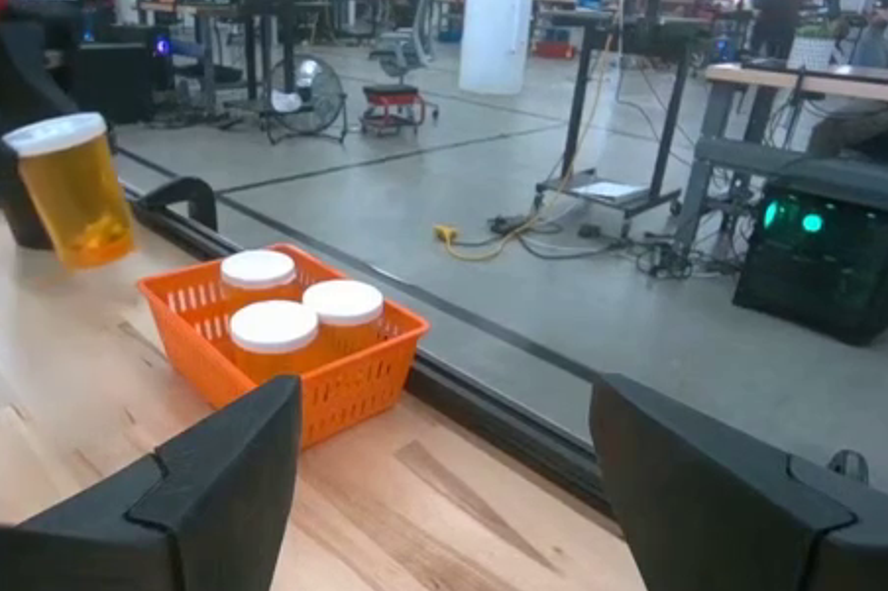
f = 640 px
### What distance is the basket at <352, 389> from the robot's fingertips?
Approx. 23.7 centimetres

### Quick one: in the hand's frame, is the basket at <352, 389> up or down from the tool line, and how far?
11.5 centimetres down

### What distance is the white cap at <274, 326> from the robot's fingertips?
Approx. 23.0 centimetres

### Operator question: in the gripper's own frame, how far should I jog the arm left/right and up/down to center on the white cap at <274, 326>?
6.9 centimetres to the left, then 7.8 centimetres down

